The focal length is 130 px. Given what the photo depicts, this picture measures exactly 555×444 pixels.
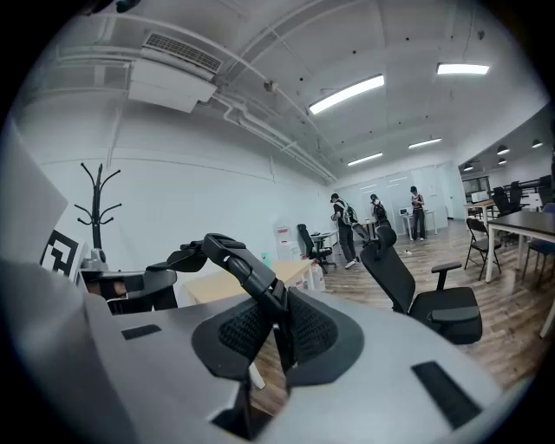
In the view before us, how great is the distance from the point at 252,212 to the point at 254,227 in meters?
0.259

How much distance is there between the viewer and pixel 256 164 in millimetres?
2533

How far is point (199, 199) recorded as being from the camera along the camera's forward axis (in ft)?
5.055

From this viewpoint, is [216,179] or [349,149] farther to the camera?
[349,149]

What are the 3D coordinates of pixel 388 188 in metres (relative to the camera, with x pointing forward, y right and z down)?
(4.124, 4.071, -1.306)

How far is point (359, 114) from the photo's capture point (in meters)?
2.848

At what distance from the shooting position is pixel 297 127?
3327 mm

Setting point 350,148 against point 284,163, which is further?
point 350,148

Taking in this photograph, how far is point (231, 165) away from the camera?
203.4 centimetres

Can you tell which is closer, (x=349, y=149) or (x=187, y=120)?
(x=187, y=120)

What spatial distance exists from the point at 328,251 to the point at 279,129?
10.846 feet

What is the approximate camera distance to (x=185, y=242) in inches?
51.81

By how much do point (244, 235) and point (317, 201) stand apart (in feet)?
11.794

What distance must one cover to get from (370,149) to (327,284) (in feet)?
17.353

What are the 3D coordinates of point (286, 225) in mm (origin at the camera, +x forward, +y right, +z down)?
(2965, 129, 49)

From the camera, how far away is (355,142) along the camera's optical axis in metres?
4.275

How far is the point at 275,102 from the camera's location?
2388 millimetres

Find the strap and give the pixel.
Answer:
(251, 277)
